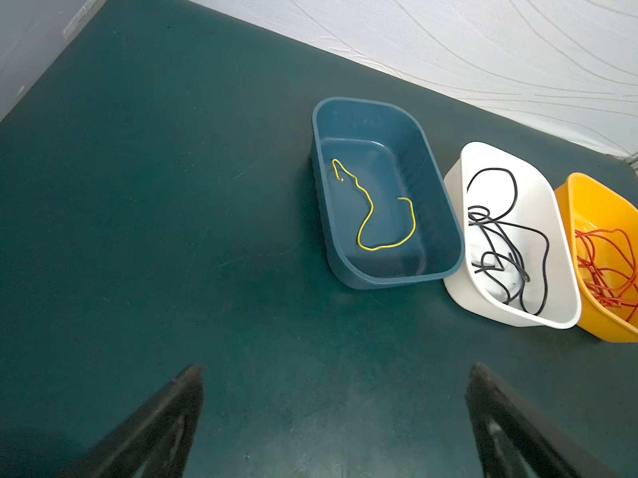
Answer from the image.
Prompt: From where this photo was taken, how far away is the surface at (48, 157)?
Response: roughly 0.305 meters

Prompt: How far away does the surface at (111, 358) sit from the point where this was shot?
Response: roughly 0.249 meters

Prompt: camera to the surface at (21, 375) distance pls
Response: roughly 0.232 meters

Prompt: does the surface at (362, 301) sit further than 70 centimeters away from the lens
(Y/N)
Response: N

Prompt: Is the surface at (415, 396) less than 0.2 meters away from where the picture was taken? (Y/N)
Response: N

